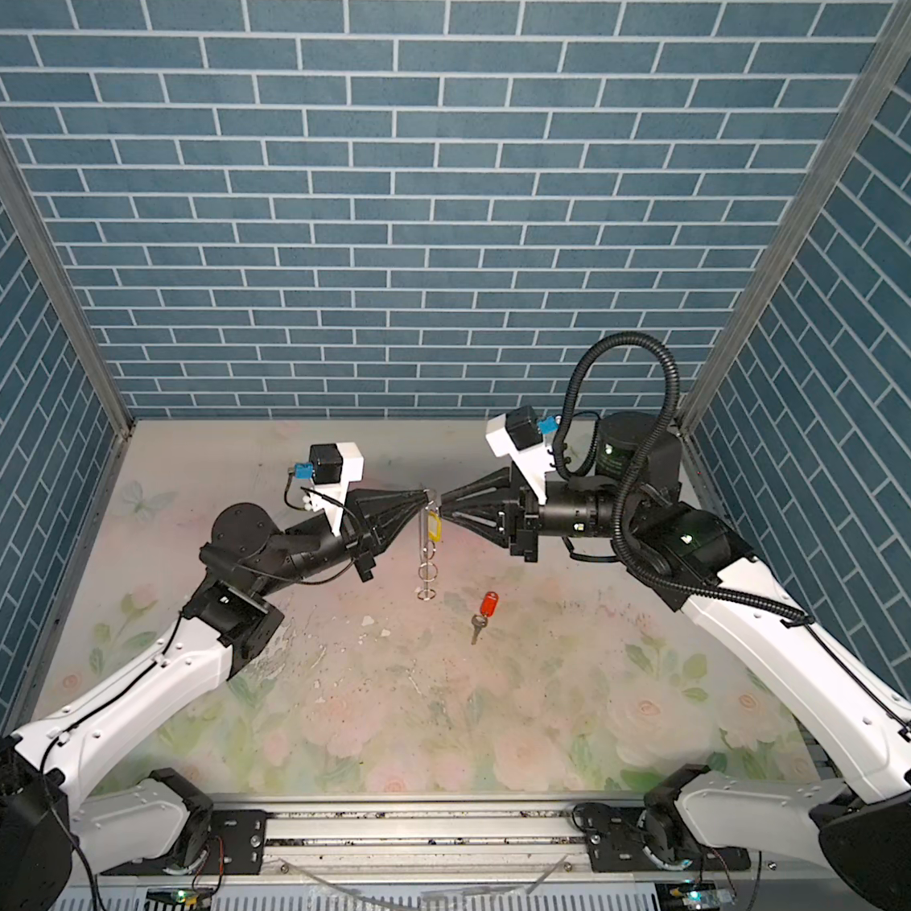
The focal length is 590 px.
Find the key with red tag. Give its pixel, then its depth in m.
(489, 603), 0.966 m
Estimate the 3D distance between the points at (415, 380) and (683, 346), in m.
0.515
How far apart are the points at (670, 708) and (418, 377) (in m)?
0.716
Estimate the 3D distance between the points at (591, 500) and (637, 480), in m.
0.058
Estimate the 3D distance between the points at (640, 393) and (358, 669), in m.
0.810
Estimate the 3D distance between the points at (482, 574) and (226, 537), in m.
0.573
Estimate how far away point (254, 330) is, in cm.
110.4
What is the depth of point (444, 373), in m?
1.181
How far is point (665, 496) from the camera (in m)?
0.536
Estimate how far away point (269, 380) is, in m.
1.197
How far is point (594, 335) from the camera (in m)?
1.115
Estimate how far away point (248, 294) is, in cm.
104.0
